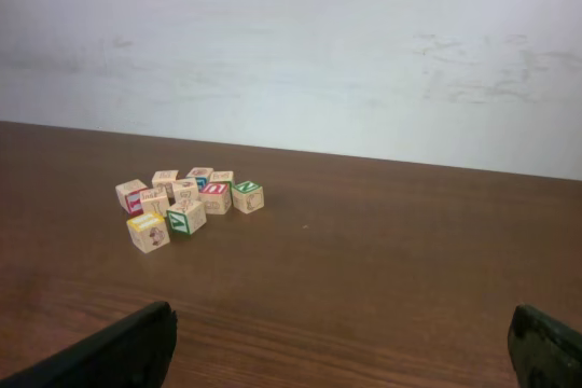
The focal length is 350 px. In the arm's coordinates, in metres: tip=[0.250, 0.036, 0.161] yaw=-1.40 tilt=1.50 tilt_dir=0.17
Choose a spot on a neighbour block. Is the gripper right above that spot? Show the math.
Neighbour block: pixel (148, 232)
Going straight down, the gripper lands: below the image
Gap right in the image ≈ -0.209 m
Gap up in the image ≈ 0.244 m
Image right, in the arm's axes = (cos(yaw), sin(yaw)) = (cos(-1.40), sin(-1.40)) = (0.170, -0.985)
Image up, in the arm's axes = (-sin(yaw), cos(yaw)) = (0.985, 0.170)
Move = gap right × image right + gap up × image up = -0.209 × (0.170, -0.985) + 0.244 × (0.985, 0.170) = (0.205, 0.247) m
New position = tip + move = (0.250, 0.036) + (0.205, 0.247) = (0.455, 0.283) m
Length of the move = √(0.205² + 0.247²) = 0.321 m
Lined up (within 0.02 m)? 0.321 ≥ 0.02, so no
